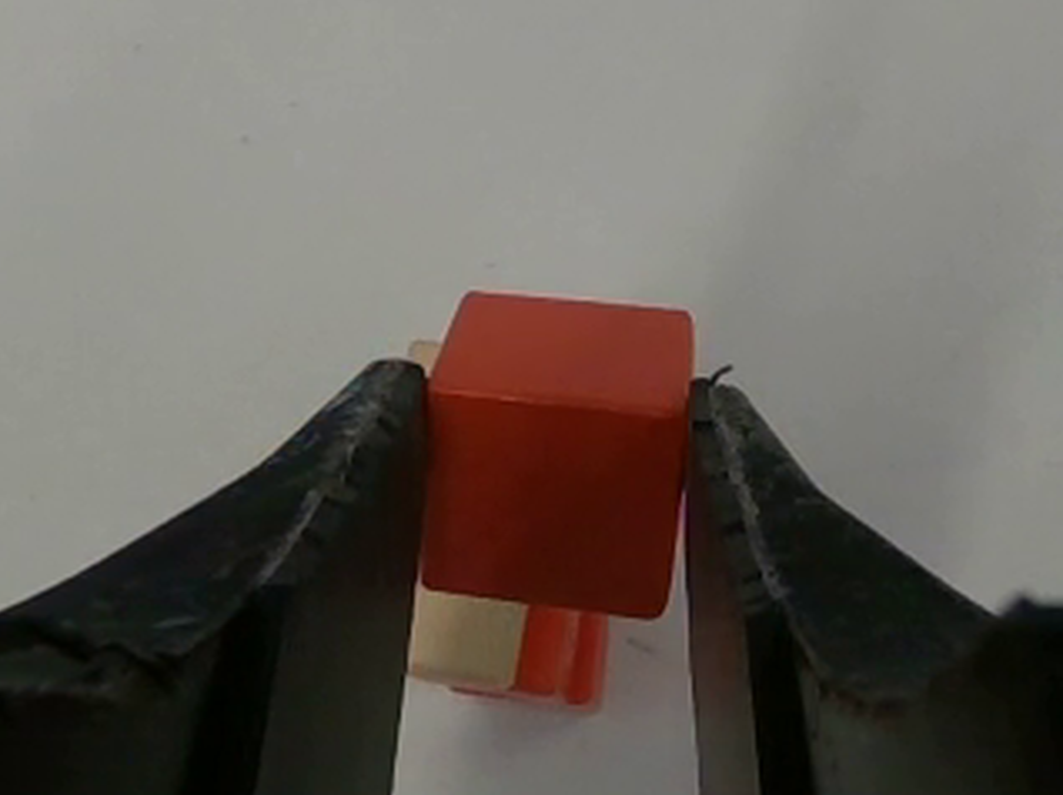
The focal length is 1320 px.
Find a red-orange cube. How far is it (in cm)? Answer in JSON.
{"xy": [559, 399], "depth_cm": 14.5}
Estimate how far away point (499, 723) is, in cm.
29.2
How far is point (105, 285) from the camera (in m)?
0.34
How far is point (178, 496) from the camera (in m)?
0.32
